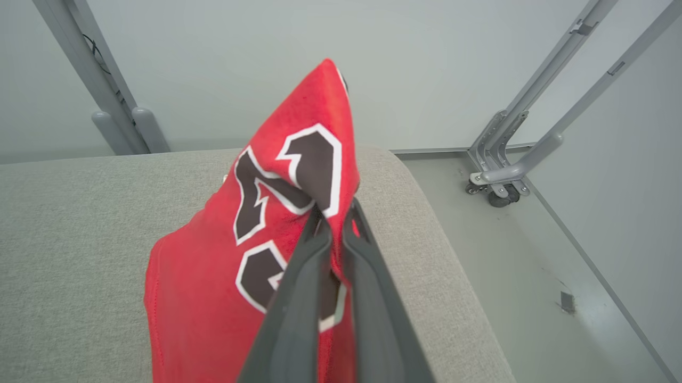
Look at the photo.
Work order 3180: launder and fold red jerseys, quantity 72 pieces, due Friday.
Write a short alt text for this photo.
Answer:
A gripper lifts a red cloth with dark, white-edged markings above a grey surface.
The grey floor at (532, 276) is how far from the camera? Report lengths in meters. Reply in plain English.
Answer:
Roughly 0.646 m.
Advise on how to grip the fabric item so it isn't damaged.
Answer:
Pinch a fold gently, without yanking.
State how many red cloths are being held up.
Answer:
There is one red cloth.
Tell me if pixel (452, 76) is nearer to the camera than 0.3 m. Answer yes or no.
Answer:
No
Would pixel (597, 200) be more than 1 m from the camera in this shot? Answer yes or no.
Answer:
No
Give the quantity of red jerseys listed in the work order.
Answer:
The work order lists 72 pieces.
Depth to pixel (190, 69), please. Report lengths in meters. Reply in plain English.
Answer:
I'd estimate 0.508 m.
